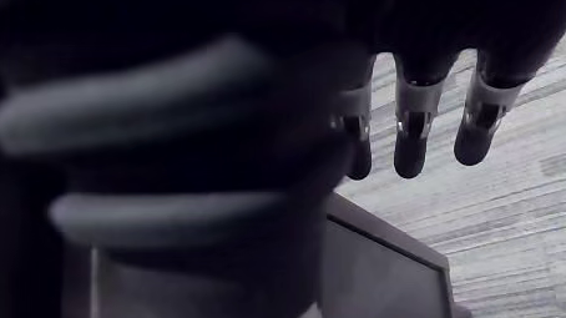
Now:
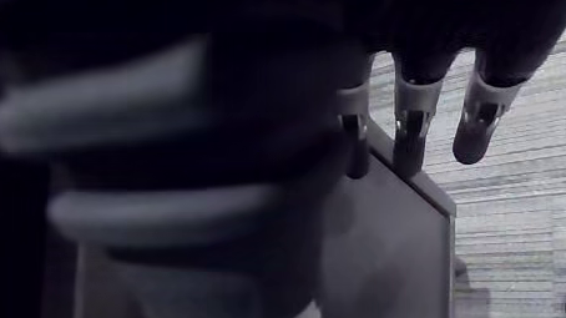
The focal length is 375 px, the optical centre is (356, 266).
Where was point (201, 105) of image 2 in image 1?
on the gripper
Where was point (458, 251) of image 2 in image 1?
[459, 299]
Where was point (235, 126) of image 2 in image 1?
on the gripper
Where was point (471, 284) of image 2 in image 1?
out of view
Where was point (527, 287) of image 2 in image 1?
out of view
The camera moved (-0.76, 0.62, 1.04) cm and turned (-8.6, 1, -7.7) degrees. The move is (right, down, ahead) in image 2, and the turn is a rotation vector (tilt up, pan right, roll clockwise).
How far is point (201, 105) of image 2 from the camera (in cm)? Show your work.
Same point in image 1: it moves with the camera, so can't triangulate
Depth by eye ≈ 4.4 cm
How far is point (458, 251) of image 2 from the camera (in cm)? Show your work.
Same point in image 1: (459, 299)
Lens distortion: small
Without the rotation = (459, 299) rotated by (8.6, -1, 7.7) degrees = (450, 256)
Disparity in x = 450 - 458 = -8 px, too small to triangulate
Depth by eye ≈ 61.1 cm
